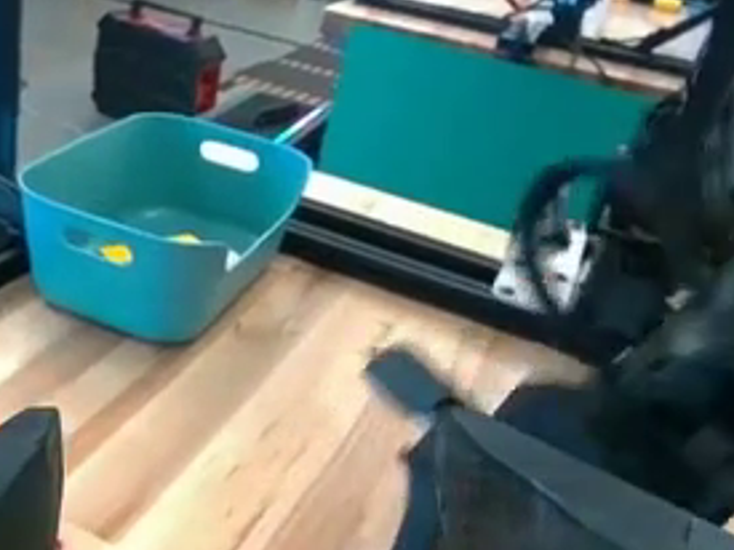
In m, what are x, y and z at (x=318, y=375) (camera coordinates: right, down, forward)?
(-0.031, 0.061, 0.535)

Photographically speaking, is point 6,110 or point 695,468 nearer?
point 695,468

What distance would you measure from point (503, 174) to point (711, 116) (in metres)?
1.045

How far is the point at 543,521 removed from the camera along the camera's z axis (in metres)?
0.086

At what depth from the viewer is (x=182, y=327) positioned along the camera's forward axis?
1.687ft

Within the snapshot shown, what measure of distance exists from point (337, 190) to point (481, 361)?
0.264 metres

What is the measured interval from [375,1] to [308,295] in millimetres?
1219

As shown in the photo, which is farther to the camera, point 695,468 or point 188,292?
point 188,292

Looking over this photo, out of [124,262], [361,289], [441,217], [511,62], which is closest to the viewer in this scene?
[124,262]

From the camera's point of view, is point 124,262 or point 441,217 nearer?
point 124,262

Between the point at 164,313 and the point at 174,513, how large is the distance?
5.52 inches

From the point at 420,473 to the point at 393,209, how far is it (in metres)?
0.474

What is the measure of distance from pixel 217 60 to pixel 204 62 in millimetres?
74

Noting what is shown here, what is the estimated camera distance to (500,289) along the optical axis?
2.121ft

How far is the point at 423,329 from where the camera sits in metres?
0.612

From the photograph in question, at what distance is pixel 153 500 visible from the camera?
0.402m

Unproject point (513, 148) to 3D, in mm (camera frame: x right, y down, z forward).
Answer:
(237, -213, 1553)

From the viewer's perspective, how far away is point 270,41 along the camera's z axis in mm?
4124

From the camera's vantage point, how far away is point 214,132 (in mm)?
664

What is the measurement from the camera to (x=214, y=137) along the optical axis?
2.177 feet

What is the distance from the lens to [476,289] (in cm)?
64.4

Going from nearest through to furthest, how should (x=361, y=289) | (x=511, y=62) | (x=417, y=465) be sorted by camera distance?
(x=417, y=465) → (x=361, y=289) → (x=511, y=62)

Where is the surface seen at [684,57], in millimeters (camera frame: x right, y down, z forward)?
(516, -363, 1598)
